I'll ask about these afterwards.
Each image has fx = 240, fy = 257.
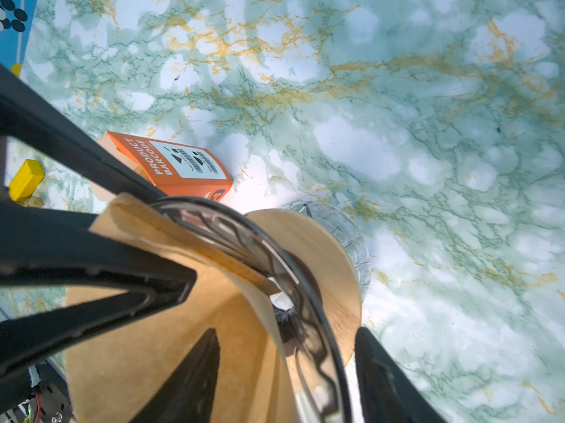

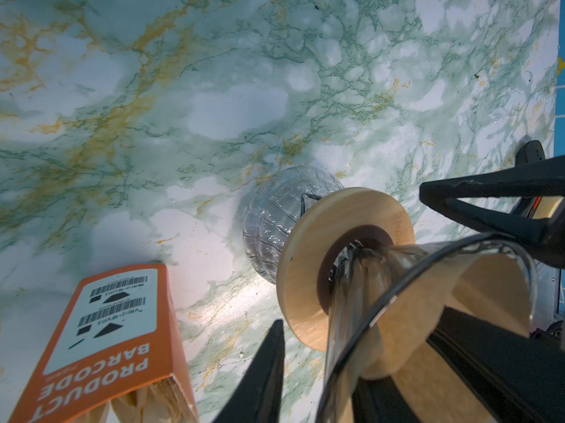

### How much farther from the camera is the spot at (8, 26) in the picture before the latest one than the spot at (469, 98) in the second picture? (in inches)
5.4

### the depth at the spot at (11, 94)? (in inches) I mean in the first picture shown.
2.7

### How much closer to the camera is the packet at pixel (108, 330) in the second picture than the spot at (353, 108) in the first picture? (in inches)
3.1

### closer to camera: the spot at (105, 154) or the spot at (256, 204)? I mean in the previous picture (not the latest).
spot at (105, 154)

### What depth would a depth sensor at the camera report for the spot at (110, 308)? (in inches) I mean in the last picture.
6.2

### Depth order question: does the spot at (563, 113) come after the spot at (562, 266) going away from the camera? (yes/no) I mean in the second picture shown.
Yes.

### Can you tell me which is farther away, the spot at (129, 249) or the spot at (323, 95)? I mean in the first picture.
spot at (323, 95)

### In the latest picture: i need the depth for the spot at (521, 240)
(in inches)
4.3

